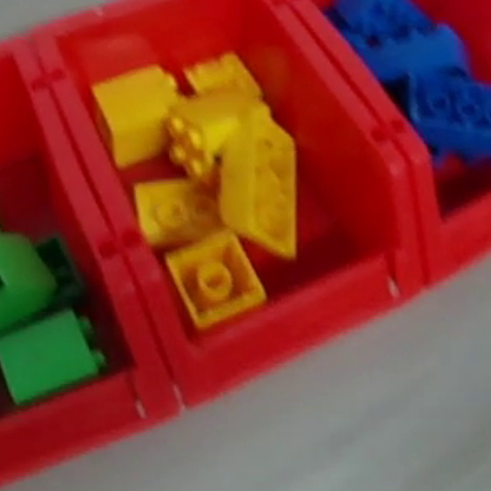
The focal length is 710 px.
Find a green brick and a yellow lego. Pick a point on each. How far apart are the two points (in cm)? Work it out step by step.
Green brick: at (51, 354), depth ≈ 28.4 cm
Yellow lego: at (134, 103), depth ≈ 35.3 cm
Difference across the image ≈ 11.6 cm
Depth difference = 35.3 - 28.4 = 6.9 cm
Total distance = √(difference across the image² + depth difference²) = √(11.6² + 6.9²) = 13.5 cm
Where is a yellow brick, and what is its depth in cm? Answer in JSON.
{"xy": [260, 178], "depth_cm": 32.5}
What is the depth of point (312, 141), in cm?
34.0
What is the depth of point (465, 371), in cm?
31.4
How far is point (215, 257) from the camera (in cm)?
30.6
